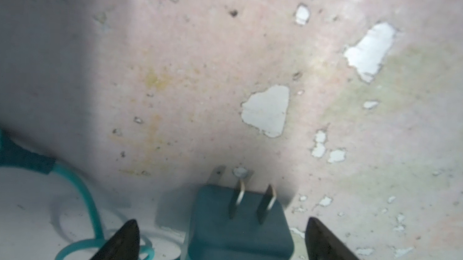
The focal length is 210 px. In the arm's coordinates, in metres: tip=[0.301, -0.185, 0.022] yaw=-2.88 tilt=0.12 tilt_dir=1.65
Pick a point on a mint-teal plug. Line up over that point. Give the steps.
Mint-teal plug: at (237, 236)
Spot straight below the gripper: (222, 205)
Error right in the image: about 0.006 m
Error up in the image: about 0.014 m (measured in the arm's xy plane; from this camera angle, the point appears below the landing spot)
Image right, in the arm's axes = (cos(yaw), sin(yaw)) = (cos(-2.88), sin(-2.88)) = (-0.966, -0.259)
Image up, in the arm's axes = (-sin(yaw), cos(yaw)) = (0.259, -0.966)
Move = error right * image right + error up * image up = 0.006 * (-0.966, -0.259) + 0.014 * (0.259, -0.966) = (-0.002, -0.015) m
Target = tip + move = (0.301, -0.185) + (-0.002, -0.015) = (0.299, -0.200) m
Length of the move = sqrt((-0.002)^2 + (-0.015)^2) = 0.015 m
Lined up before the move (within 0.02 m)? 0.015 < 0.02, so yes
